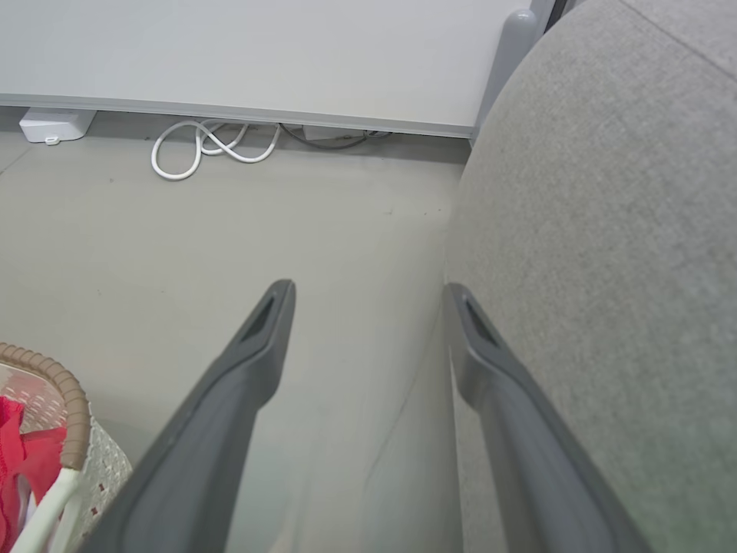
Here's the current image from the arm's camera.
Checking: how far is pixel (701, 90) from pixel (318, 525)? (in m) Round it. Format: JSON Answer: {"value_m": 0.37}
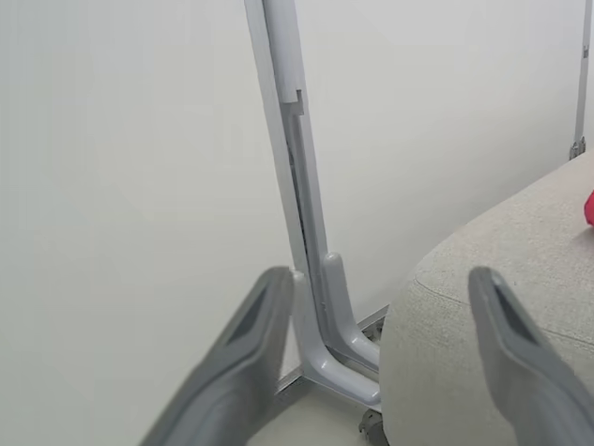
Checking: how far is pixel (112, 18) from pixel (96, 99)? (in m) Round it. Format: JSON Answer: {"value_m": 0.08}
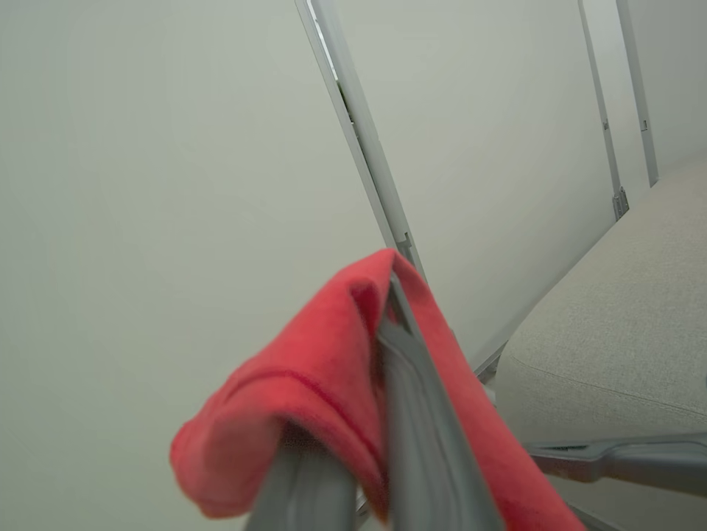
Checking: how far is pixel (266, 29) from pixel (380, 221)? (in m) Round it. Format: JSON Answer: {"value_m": 0.39}
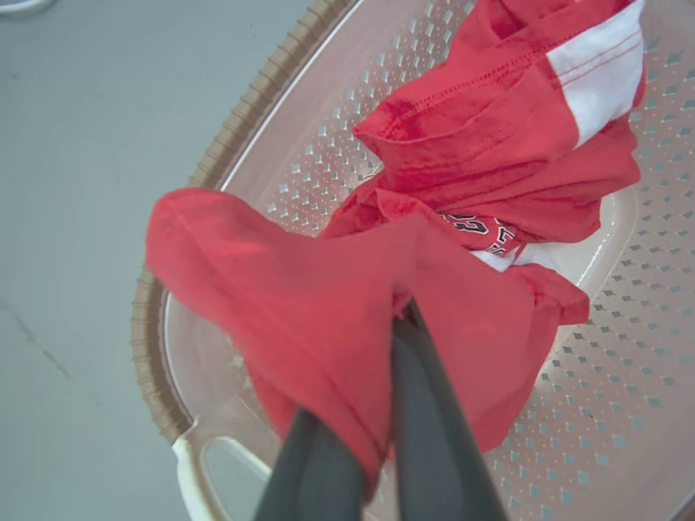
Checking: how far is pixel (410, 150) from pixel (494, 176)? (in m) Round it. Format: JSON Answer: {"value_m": 0.05}
